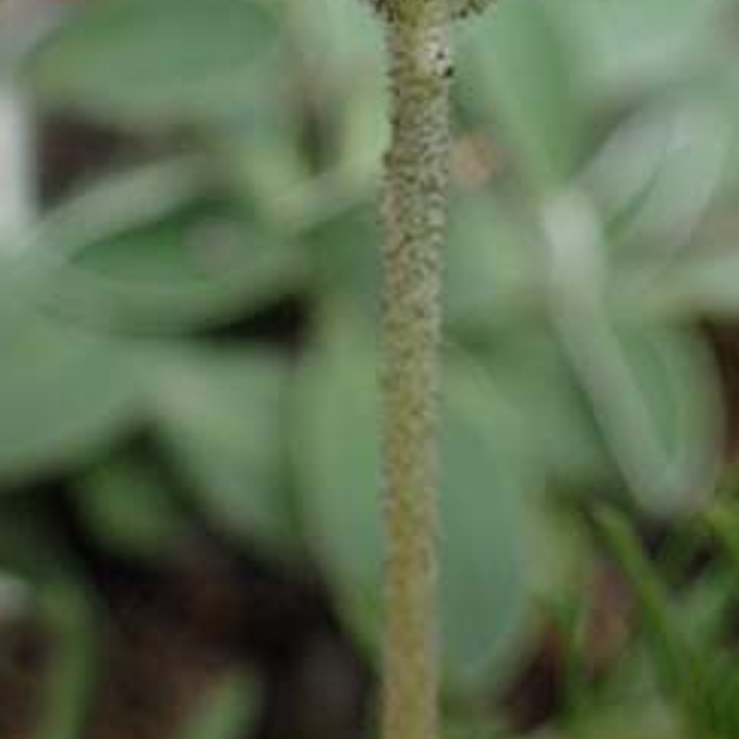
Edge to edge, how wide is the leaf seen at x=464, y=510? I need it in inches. Roughly 0.4 inches
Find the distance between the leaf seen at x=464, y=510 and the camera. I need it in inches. Roughly 5.6 inches
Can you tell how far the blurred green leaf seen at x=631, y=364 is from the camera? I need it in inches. Roughly 5.9 inches
